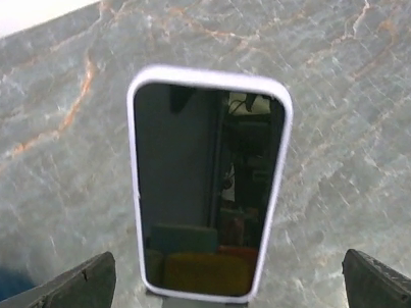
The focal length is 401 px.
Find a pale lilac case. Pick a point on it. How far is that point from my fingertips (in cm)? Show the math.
Where the fingertips would meet: pixel (228, 260), depth ~ 14.9 cm
Pale lilac case: pixel (209, 196), depth ~ 21.1 cm
Ahead = object depth - fingertip depth = 21.1 - 14.9 = 6.2 cm
Right of the fingertips ~ -1.1 cm
Down from the fingertips ~ -2.6 cm
Straight-line distance = sqrt(ahead**2 + right**2 + down**2) = sqrt(6.2**2 + (-1.1)**2 + (-2.6)**2) = 6.8 cm
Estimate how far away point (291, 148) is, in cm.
37.1
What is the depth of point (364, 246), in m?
0.355
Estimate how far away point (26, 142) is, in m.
0.373
